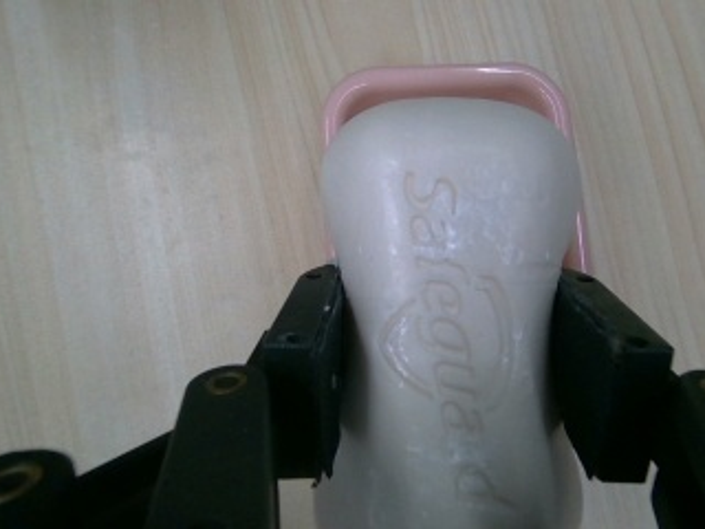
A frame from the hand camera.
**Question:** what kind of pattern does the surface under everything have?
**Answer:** light wood grain

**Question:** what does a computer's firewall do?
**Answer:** it monitors network traffic and blocks connections that aren't allowed.

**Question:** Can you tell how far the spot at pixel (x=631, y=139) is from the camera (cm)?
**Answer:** 18.8 centimetres.

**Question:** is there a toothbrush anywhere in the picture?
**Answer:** no, there's no toothbrush in view.

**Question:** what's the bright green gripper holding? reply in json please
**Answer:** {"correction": "the gripper is black, not bright green", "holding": "a bar of soap"}

